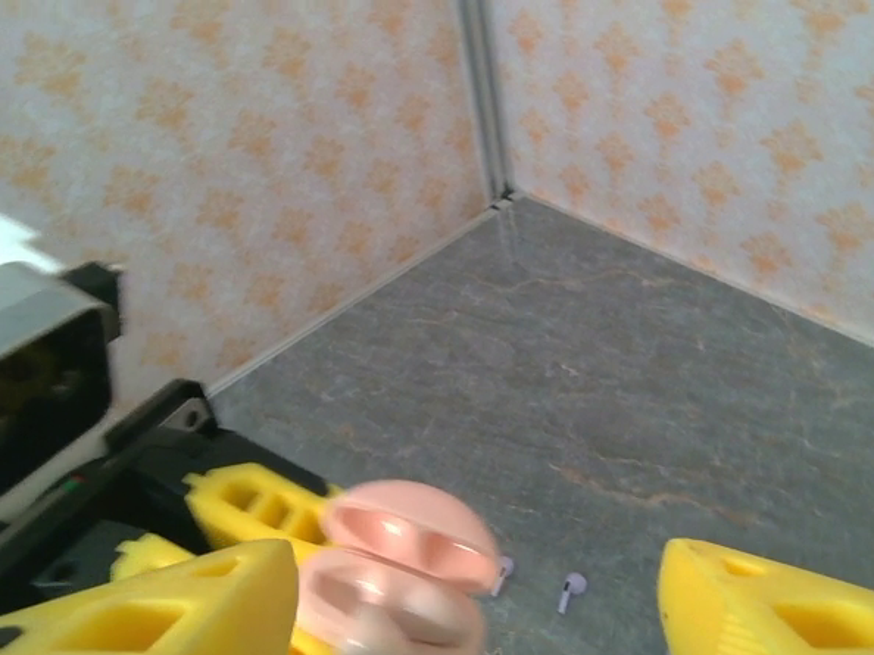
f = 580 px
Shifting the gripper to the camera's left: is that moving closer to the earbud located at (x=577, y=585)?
no
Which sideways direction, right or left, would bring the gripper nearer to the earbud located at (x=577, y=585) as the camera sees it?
right
